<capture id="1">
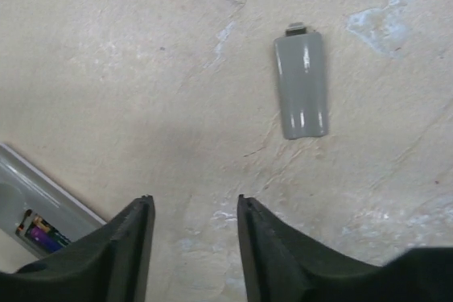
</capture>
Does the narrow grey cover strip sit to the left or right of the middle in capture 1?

Right.

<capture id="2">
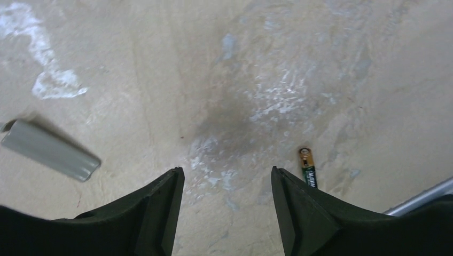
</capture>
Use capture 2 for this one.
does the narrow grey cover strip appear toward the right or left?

Left.

